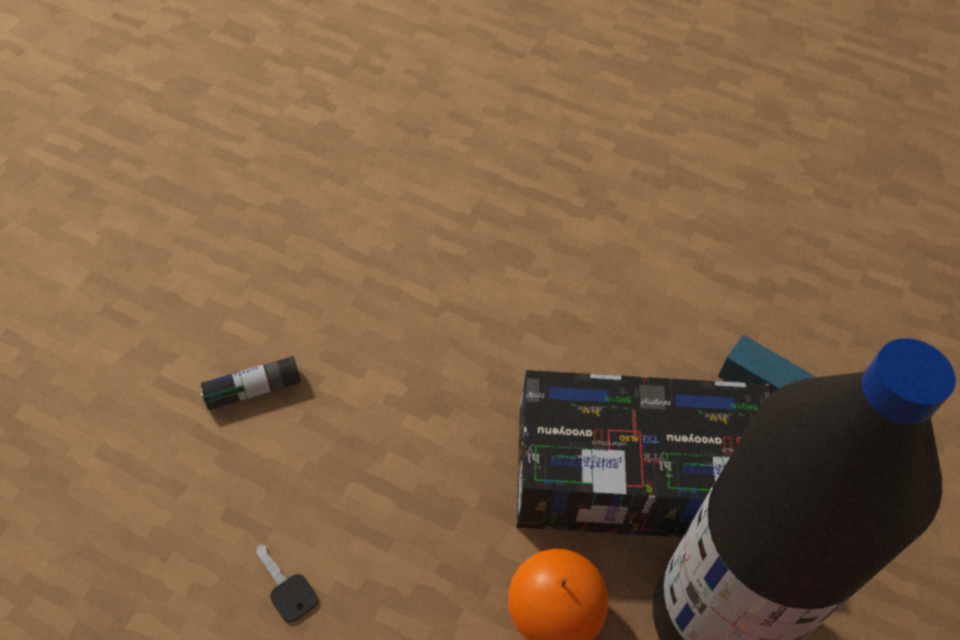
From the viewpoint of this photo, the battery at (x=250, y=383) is 68.4 cm away.
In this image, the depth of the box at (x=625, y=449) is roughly 61.4 cm.
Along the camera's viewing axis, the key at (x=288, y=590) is 61.5 cm out.
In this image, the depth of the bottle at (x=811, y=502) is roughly 40.1 cm.
